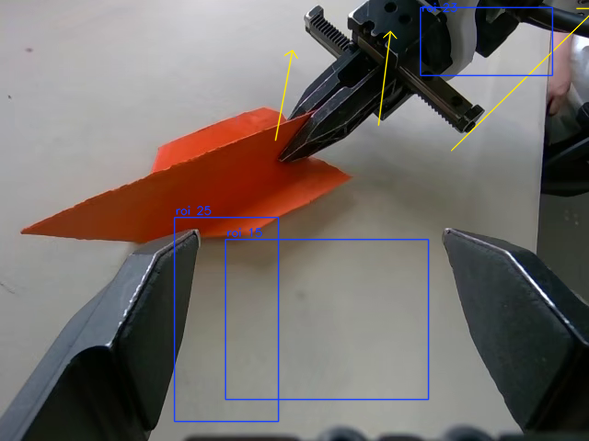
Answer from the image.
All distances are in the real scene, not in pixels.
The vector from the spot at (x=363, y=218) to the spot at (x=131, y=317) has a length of 16 cm.
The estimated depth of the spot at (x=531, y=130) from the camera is 30 cm.
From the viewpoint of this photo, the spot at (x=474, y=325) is 9 cm away.
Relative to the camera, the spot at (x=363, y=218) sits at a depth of 21 cm.
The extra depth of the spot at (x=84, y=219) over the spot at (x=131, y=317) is 7 cm.
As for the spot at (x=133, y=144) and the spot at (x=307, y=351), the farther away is the spot at (x=133, y=144).
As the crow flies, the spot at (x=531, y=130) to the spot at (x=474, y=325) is 28 cm.
